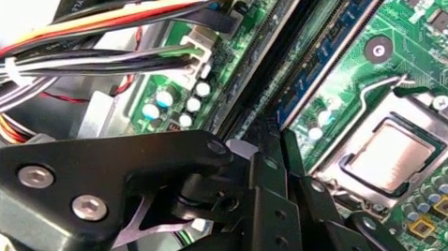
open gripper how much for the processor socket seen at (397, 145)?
roughly 5.5 cm
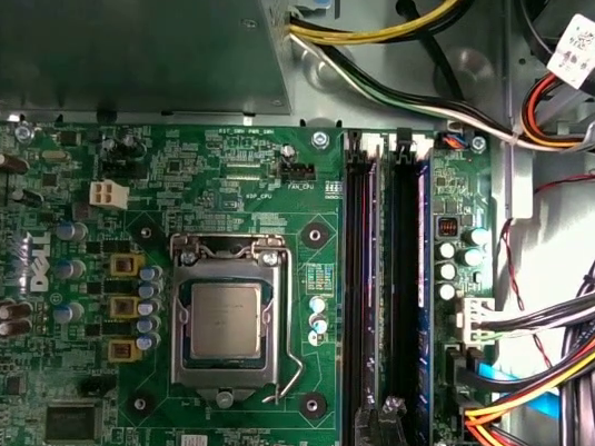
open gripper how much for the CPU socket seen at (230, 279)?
roughly 5.0 cm
